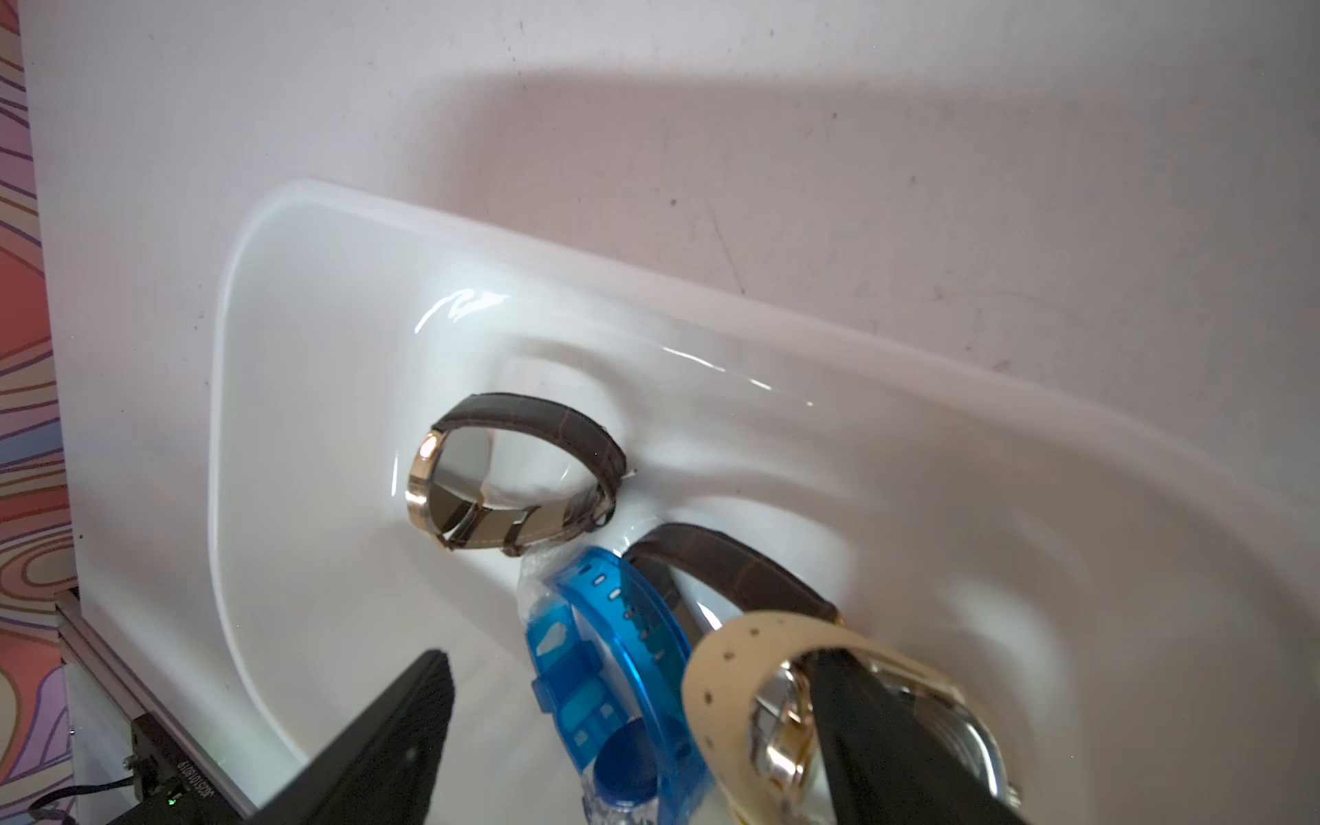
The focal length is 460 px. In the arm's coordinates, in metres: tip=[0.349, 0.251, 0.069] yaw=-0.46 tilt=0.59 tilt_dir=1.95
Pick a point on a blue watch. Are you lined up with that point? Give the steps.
Blue watch: at (602, 591)
Where the gripper would land: (724, 572)
Offset right in the image: about -0.025 m
Offset up in the image: about 0.002 m
Image right, in the arm's axes = (cos(yaw), sin(yaw)) = (cos(-0.46), sin(-0.46)) = (0.896, -0.444)
Image up, in the arm's axes = (-sin(yaw), cos(yaw)) = (0.444, 0.896)
Move = offset right * image right + offset up * image up = -0.025 * (0.896, -0.444) + 0.002 * (0.444, 0.896) = (-0.022, 0.013) m
Target = tip + move = (0.349, 0.251) + (-0.022, 0.013) = (0.327, 0.264) m
Distance to move = sqrt((-0.022)^2 + 0.013^2) = 0.026 m
Lined up (within 0.02 m)? 0.026 >= 0.02, so no
